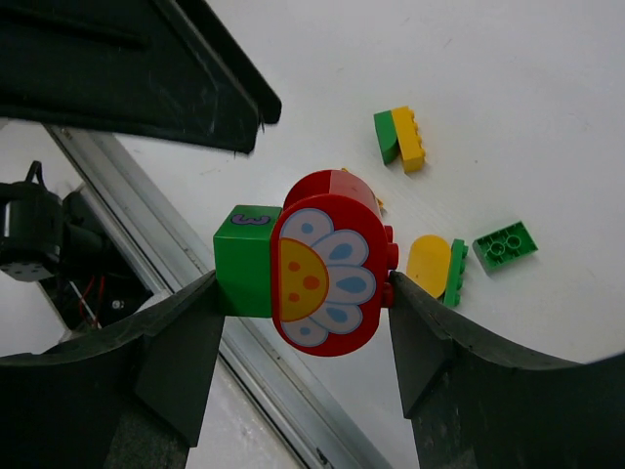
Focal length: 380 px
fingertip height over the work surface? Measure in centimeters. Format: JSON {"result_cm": 25.8}
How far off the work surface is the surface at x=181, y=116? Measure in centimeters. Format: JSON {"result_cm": 32.3}
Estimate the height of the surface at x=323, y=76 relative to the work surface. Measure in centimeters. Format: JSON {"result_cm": 0.0}
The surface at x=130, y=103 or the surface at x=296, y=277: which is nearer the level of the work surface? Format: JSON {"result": "surface at x=296, y=277"}
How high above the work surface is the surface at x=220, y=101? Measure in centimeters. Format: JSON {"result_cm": 32.2}
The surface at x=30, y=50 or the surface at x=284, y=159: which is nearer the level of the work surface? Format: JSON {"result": "surface at x=284, y=159"}
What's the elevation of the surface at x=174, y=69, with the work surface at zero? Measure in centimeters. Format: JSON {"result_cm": 33.0}
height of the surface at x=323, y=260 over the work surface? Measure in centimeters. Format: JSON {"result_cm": 28.2}
